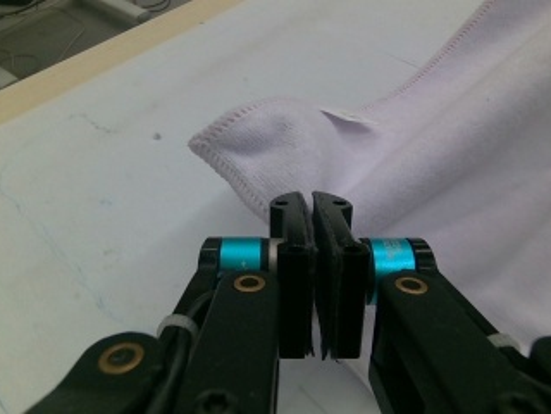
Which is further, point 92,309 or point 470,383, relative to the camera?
point 92,309

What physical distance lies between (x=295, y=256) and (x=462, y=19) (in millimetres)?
357

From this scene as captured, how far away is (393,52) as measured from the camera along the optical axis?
307 millimetres

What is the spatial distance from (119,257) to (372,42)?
26.4 centimetres

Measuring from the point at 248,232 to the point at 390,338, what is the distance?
0.141m

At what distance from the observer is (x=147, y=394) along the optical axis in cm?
5.1

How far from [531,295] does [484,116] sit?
0.089 m

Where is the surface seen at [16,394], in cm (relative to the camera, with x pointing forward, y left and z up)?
(15.8, 11.1, -8.0)

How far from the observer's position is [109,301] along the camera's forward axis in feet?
0.598

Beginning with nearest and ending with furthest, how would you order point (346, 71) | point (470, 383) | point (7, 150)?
point (470, 383) < point (7, 150) < point (346, 71)

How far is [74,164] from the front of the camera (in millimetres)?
237

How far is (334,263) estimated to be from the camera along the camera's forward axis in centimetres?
8.0

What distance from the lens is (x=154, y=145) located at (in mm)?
246

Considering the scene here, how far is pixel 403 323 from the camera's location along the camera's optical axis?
0.207 feet

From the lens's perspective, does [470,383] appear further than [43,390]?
No

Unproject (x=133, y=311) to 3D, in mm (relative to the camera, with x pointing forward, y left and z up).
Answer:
(179, 69, -50)

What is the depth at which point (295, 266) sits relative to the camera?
0.082 metres
